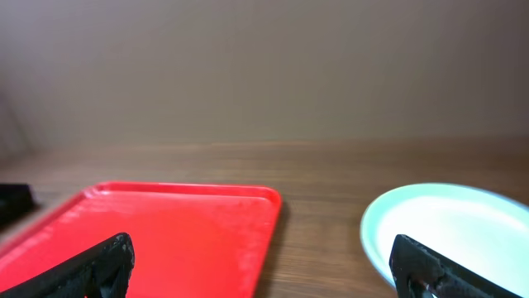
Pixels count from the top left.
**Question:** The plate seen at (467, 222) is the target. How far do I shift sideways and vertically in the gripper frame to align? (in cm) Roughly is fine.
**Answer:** 25 centimetres to the right / 14 centimetres down.

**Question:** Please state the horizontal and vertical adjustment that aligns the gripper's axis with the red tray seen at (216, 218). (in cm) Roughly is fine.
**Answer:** 7 centimetres to the left / 20 centimetres down.

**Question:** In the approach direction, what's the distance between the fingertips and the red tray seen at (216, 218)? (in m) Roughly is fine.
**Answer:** 0.25 metres.

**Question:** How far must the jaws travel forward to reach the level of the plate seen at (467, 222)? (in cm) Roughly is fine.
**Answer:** 18 centimetres.

